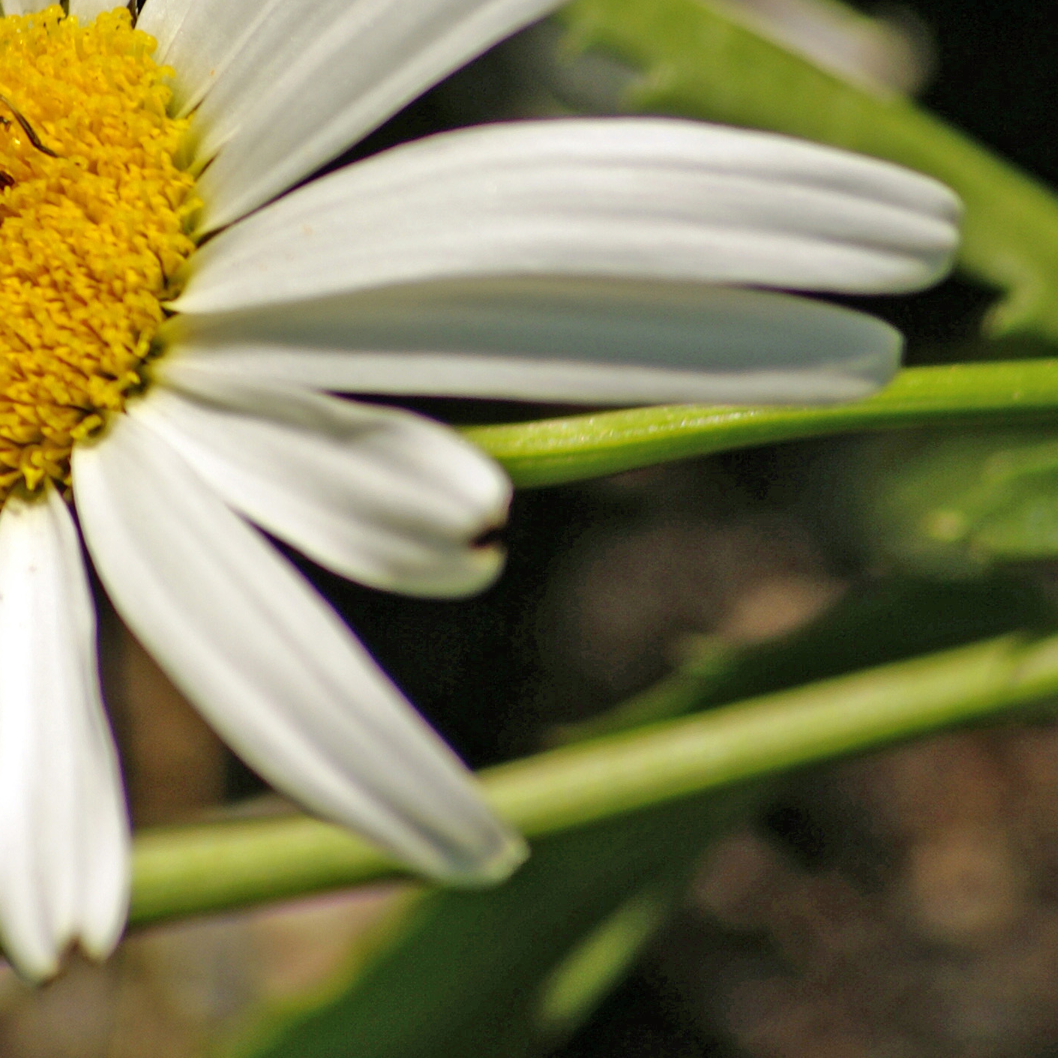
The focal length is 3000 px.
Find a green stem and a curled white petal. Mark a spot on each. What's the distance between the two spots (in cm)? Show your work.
Green stem: at (646, 768), depth ≈ 14.9 cm
Curled white petal: at (46, 748), depth ≈ 12.1 cm
Difference in the image plane ≈ 2.8 cm
Depth difference = 14.9 - 12.1 = 2.8 cm
Total distance = sqrt(difference in the image plane^2 + depth difference^2) = sqrt(2.8^2 + 2.8^2) = 4.0 cm
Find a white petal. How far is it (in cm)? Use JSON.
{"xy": [588, 217], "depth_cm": 11.8}
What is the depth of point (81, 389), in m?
0.136
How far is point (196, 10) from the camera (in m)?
0.142
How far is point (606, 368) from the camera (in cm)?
11.8
